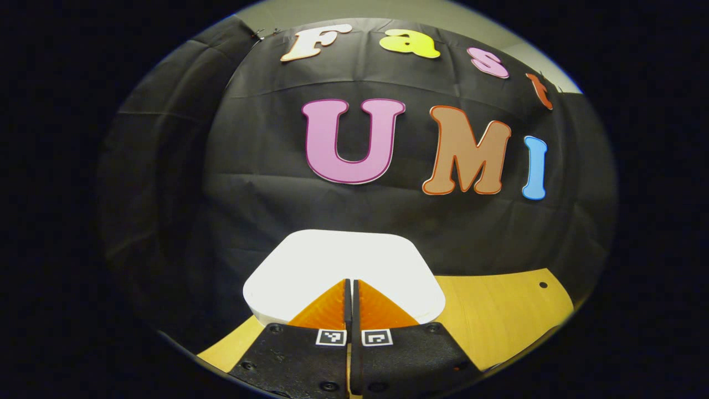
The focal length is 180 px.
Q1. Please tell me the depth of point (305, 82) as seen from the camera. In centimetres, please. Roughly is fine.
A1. ~44 centimetres

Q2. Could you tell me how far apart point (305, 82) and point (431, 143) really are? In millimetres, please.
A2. ~459 millimetres

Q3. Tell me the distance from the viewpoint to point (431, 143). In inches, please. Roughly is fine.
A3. ~17 inches

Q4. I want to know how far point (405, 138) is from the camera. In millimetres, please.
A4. ~444 millimetres

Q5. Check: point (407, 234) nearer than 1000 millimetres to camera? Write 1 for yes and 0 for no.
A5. 1

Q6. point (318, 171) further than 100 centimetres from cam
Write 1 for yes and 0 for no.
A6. 0

